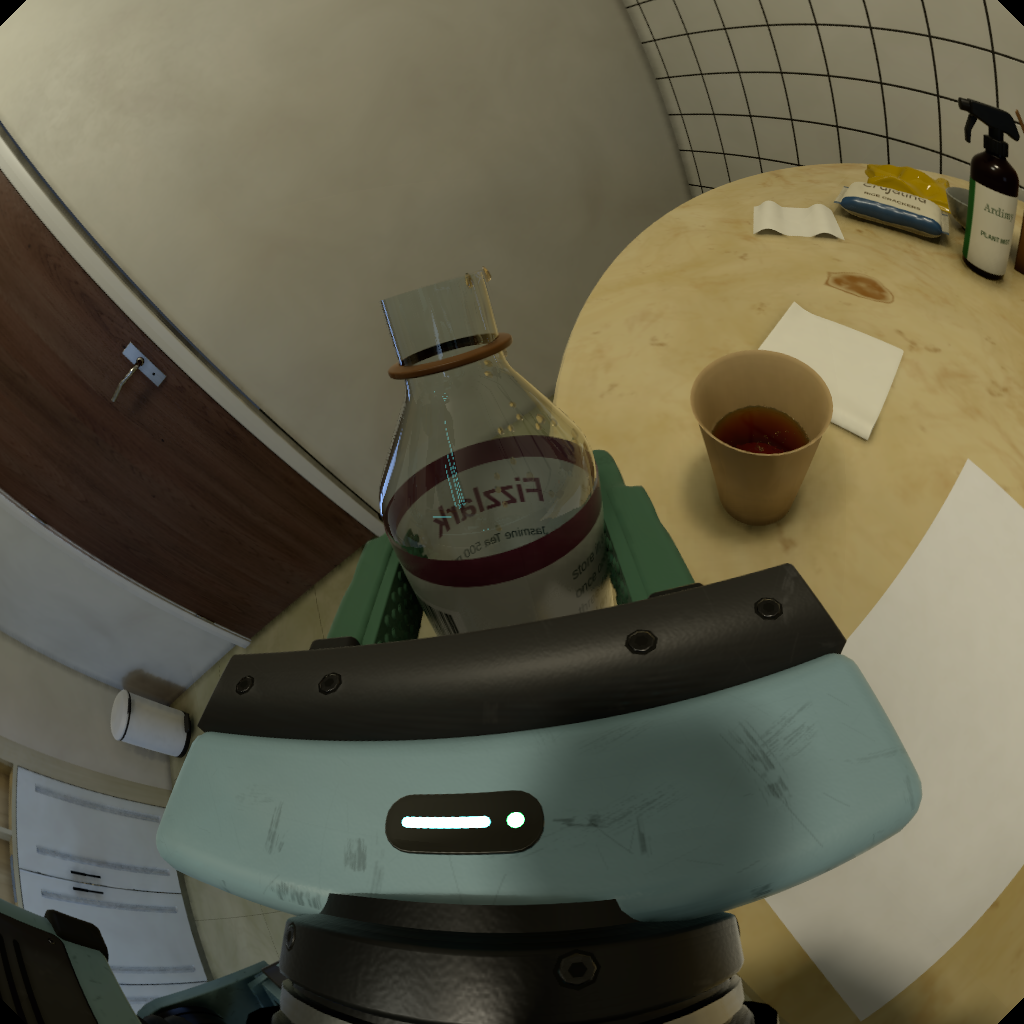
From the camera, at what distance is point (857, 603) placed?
0.182m

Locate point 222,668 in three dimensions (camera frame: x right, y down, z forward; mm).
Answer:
(-1332, 720, 1552)

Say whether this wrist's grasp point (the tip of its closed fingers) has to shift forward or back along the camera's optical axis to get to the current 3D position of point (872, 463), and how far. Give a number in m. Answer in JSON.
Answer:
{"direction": "forward", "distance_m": 0.062}

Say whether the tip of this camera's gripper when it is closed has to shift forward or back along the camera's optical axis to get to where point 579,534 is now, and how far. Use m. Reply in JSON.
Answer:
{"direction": "back", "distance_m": 0.058}

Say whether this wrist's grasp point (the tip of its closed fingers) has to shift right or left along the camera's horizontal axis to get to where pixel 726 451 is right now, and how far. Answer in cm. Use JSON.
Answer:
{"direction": "right", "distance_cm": 10.4}

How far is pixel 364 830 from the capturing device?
0.040 m

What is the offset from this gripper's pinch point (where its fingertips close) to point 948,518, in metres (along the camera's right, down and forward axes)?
(0.281, 0.011, 0.017)

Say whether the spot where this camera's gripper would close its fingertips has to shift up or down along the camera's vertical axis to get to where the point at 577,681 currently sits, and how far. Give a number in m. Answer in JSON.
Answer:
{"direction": "down", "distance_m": 0.030}

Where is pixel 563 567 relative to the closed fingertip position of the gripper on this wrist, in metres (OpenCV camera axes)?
(0.013, 0.019, -0.058)

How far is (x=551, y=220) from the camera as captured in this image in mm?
1083

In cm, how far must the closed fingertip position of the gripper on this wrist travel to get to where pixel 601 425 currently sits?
20.5

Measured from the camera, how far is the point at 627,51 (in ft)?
2.376

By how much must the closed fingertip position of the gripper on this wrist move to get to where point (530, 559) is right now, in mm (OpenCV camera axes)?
(6, 17, -64)

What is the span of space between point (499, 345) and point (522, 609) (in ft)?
0.191

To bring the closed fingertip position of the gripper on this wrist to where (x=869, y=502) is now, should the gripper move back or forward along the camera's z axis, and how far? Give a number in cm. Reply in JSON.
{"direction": "forward", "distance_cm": 5.2}

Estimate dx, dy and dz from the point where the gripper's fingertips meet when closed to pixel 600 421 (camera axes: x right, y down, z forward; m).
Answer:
(0.074, -0.067, 0.183)

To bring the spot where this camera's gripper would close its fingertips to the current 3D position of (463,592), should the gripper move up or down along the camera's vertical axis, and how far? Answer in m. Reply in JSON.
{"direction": "down", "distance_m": 0.024}

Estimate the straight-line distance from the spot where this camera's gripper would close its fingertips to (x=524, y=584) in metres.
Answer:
0.065

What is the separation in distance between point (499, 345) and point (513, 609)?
5.8 cm

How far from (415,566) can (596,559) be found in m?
0.044
